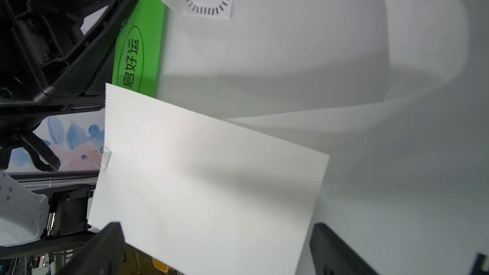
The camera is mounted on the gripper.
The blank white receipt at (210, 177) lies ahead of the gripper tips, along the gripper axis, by 2.6 cm.
